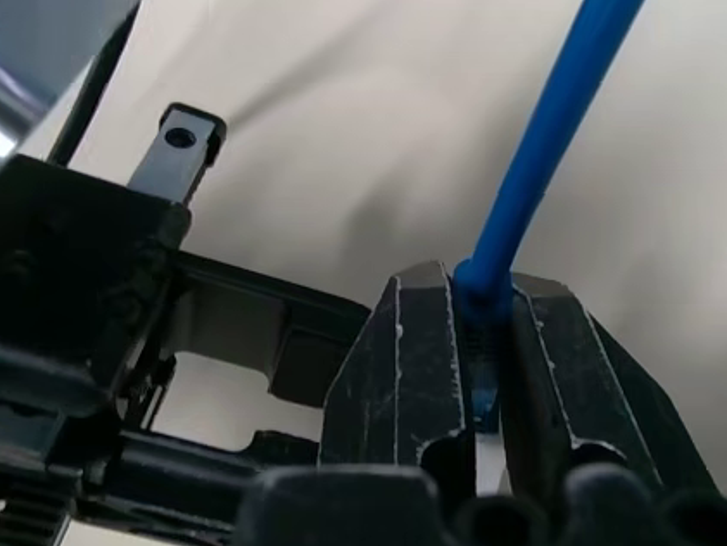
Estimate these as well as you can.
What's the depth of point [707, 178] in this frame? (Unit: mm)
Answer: about 136 millimetres
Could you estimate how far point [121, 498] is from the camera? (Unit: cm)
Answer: about 10.0 centimetres
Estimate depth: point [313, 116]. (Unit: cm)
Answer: about 19.6 centimetres
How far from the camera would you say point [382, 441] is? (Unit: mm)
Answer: about 66 millimetres
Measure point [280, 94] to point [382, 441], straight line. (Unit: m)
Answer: about 0.158 metres
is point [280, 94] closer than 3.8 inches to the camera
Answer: no
